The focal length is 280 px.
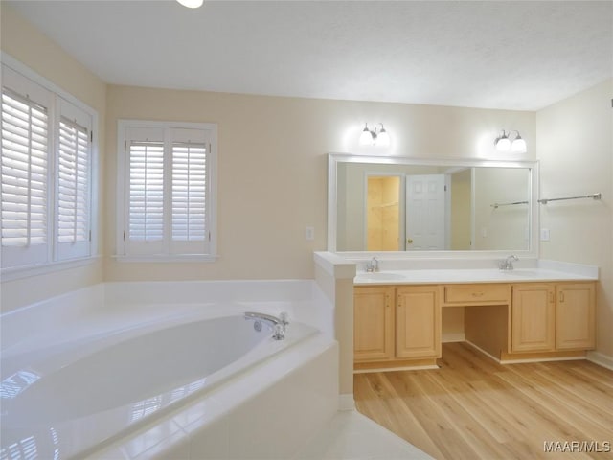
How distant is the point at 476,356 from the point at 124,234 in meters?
3.30

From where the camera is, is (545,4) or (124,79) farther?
(124,79)

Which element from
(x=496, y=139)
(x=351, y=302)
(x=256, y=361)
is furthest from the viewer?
(x=496, y=139)

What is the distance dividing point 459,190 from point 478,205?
0.86 ft

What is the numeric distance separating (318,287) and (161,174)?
1.66 metres

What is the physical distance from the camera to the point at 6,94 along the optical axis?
1525 millimetres

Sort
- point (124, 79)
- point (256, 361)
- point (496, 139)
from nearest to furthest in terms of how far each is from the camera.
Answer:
point (256, 361) → point (124, 79) → point (496, 139)

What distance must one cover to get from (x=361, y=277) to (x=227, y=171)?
1514 millimetres

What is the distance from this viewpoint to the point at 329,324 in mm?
1875

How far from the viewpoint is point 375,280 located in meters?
2.39

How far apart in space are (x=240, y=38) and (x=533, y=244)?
10.7ft

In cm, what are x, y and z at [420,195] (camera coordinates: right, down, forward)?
(112, -34, 280)

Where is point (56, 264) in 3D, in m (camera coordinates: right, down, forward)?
(-1.66, 0.23, 1.88)

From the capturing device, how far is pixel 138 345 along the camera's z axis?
168cm

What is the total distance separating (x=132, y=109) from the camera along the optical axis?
2.43 meters

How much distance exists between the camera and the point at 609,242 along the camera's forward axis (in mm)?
2326

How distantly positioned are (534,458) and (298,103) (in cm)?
289

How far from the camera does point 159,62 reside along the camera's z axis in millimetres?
2094

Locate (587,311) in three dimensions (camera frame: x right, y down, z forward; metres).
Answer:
(2.41, 0.70, 2.44)

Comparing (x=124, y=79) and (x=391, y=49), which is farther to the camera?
(x=124, y=79)

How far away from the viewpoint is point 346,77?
227 centimetres

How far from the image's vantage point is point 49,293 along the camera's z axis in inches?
73.4

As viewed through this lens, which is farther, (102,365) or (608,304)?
(608,304)
